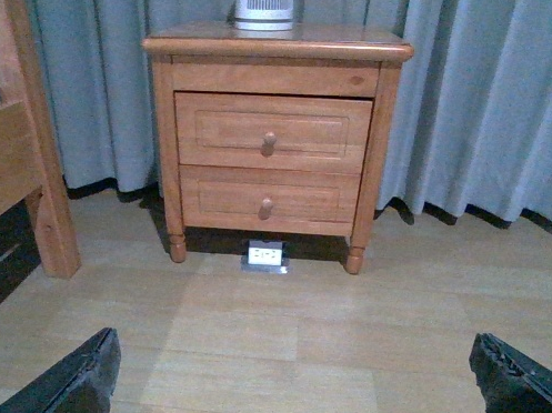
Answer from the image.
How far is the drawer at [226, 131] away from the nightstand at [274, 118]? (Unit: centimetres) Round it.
About 10 cm apart.

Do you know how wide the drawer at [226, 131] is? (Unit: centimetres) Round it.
Just about 14 cm.

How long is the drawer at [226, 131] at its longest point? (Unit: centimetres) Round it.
I make the drawer at [226, 131] about 37 cm.

